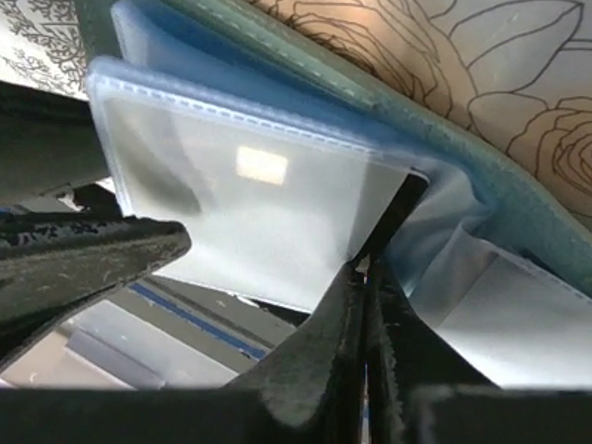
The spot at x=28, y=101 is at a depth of 0.122m.
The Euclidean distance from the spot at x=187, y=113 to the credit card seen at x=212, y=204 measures 0.030m.
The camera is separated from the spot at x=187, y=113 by 0.108m.
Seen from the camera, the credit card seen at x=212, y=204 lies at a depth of 0.134m.
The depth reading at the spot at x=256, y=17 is 0.099m.
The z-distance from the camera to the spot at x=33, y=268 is 0.114m.
